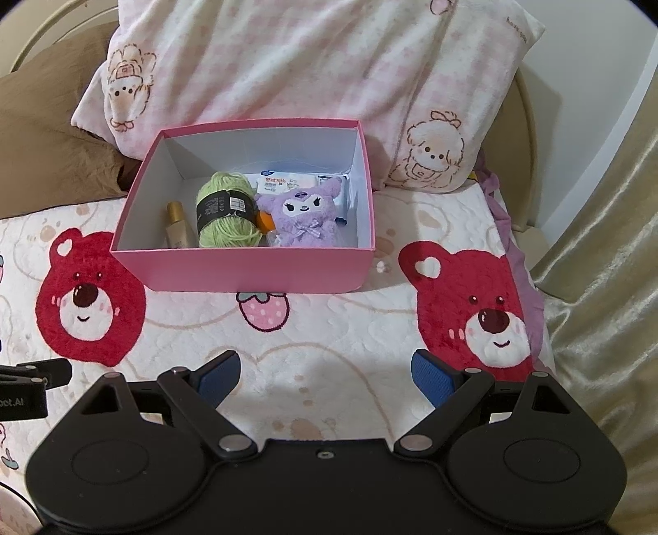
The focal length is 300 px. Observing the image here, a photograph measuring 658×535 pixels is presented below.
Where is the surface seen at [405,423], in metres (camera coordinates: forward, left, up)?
(0.309, -0.090, -0.152)

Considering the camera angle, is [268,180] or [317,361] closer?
[317,361]

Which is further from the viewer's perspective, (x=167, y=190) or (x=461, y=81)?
(x=167, y=190)

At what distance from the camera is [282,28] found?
29.2 cm

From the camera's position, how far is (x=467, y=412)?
63 mm

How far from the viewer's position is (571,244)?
0.511 meters

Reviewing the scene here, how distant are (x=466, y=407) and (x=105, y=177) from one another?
53.5 centimetres

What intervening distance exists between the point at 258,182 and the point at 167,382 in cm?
36.3

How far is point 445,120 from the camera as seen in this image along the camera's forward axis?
369 mm

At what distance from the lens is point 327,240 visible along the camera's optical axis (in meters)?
0.339

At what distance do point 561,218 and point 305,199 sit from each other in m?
0.868

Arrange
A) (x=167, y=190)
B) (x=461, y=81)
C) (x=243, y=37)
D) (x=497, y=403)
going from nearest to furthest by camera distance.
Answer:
(x=497, y=403) < (x=243, y=37) < (x=461, y=81) < (x=167, y=190)

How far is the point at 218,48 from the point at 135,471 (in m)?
0.454

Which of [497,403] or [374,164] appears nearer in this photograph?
[497,403]

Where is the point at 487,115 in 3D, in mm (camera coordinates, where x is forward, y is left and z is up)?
(357, -242, 257)

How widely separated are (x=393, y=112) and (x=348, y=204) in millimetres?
151

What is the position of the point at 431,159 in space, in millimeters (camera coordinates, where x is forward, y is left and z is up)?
(409, -159, 191)

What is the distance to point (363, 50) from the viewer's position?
0.312 meters

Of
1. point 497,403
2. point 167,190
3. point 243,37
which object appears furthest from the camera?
point 167,190

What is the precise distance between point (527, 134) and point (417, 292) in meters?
0.493

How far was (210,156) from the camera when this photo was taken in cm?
40.9

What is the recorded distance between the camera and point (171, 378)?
77 millimetres

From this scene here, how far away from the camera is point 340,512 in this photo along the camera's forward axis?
40 millimetres
